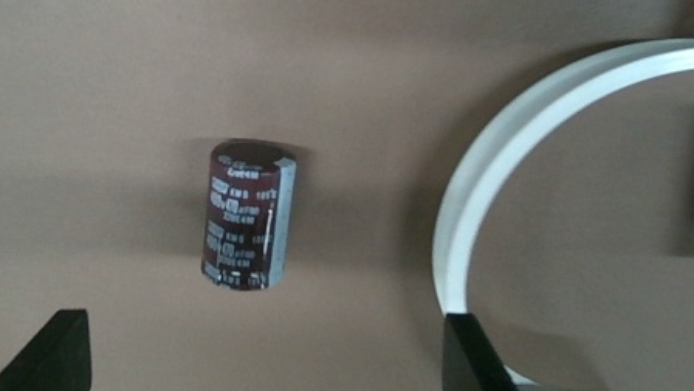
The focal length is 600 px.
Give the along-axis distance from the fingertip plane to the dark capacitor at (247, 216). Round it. 4 centimeters
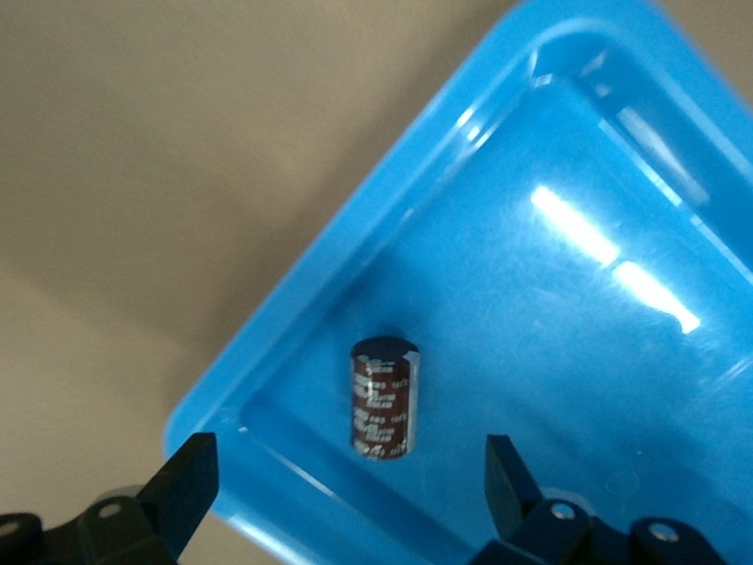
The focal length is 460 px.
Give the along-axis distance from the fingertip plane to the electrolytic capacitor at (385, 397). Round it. 2 centimeters
